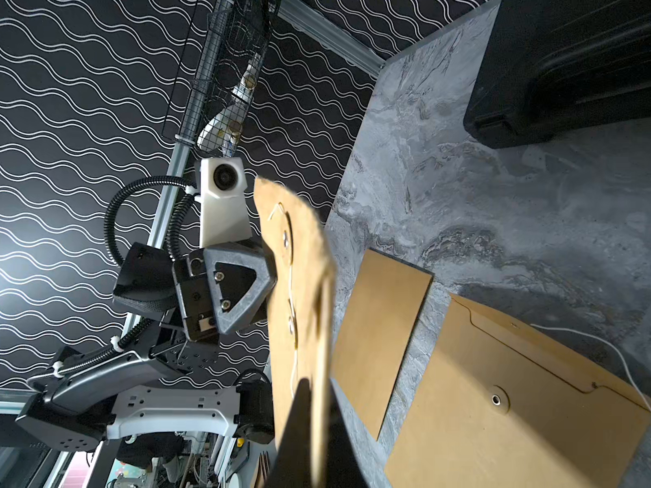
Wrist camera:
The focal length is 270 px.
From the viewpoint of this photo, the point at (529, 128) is 28 centimetres away.
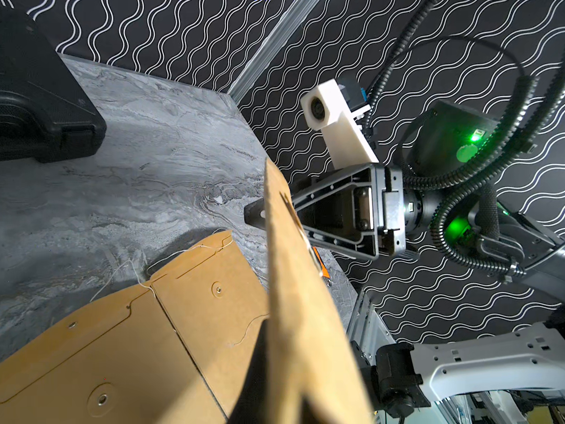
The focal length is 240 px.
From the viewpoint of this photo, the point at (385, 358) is 45 centimetres away.
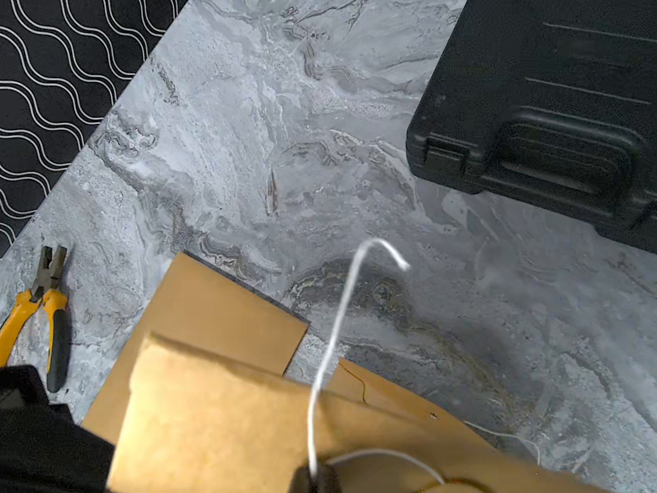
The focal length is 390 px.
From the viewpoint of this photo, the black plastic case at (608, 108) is 30 centimetres away.
